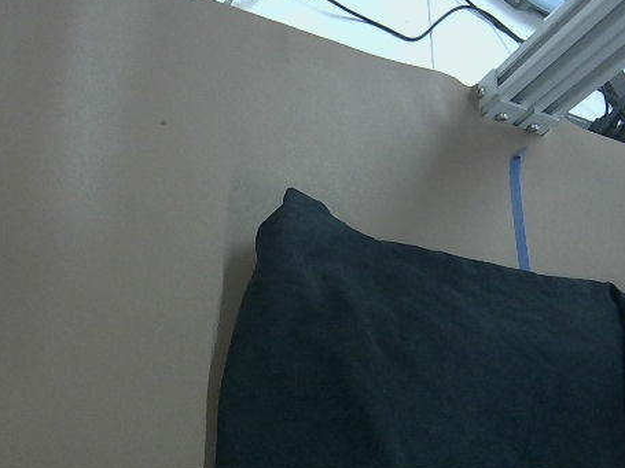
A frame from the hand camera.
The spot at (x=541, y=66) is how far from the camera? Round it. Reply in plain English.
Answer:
Depth: 19 inches.
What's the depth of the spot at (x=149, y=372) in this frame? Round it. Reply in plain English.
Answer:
Looks like 13 inches.
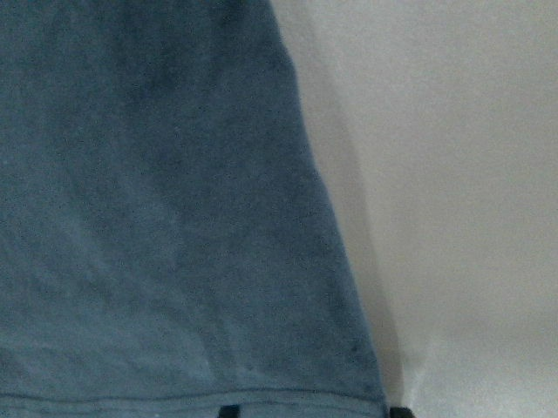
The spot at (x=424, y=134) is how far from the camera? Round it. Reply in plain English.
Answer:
Depth: 5 inches.
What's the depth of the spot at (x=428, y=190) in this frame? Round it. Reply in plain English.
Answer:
Looks like 5 inches.
